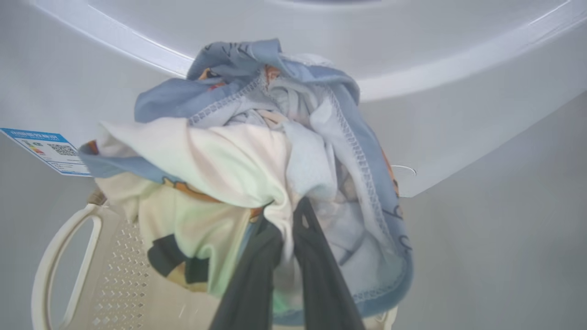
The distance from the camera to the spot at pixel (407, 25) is 16.7 cm.
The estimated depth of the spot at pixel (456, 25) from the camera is 16.5 cm.
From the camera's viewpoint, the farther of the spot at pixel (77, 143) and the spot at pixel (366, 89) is the spot at pixel (77, 143).
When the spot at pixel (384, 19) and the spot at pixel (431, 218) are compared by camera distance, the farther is the spot at pixel (431, 218).
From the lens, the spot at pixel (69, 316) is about 17.9 cm away.
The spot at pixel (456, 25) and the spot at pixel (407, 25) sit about 3.8 cm from each other.
